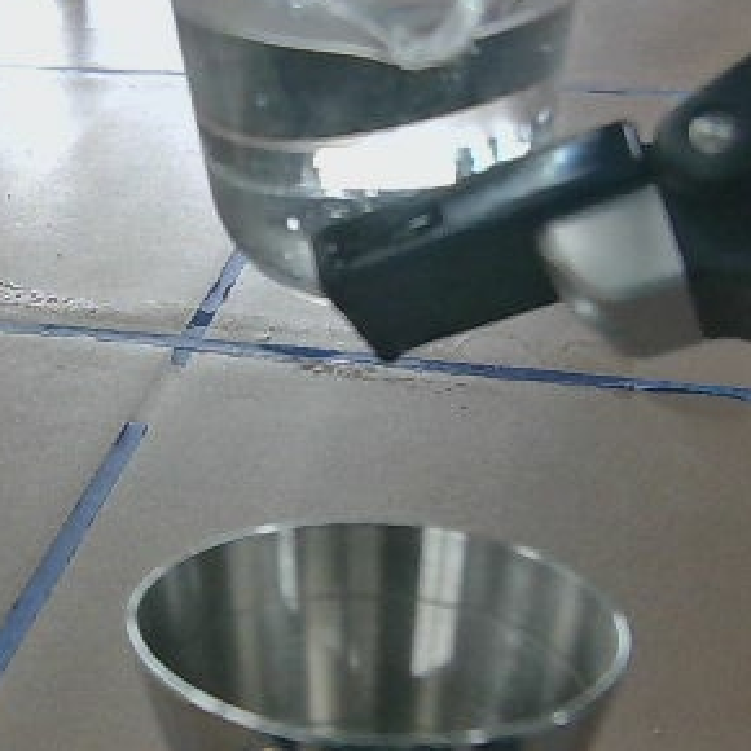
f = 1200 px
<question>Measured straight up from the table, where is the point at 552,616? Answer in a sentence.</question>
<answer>Its height is 6.3in.</answer>
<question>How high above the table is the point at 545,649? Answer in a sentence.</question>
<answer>Its height is 6.2in.</answer>
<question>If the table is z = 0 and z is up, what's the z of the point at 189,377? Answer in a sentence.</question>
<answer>Its height is 0.0in.</answer>
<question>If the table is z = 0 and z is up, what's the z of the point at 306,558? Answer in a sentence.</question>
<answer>It's 6.4in up.</answer>
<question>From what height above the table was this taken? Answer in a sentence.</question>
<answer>It's 11.5in up.</answer>
